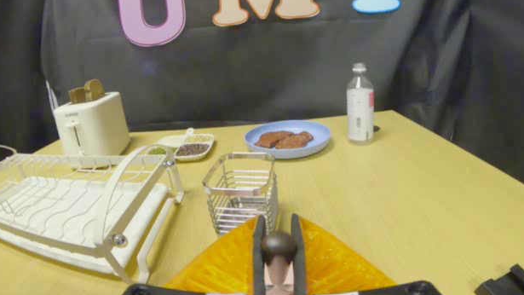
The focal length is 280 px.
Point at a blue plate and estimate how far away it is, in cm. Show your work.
Pixel: (288, 125)
Endpoints: (244, 139), (329, 139)
Apparent size = 329 − 244 = 85 px
True size ≈ 20.8 cm
Distance from the camera = focal length × true size ÷ apparent size = 280 × 20.8 ÷ 85 = 68.5 cm
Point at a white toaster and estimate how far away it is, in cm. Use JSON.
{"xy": [91, 123], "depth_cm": 52.8}
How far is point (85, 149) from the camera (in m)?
0.527
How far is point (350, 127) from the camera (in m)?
0.627
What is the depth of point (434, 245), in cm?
27.4
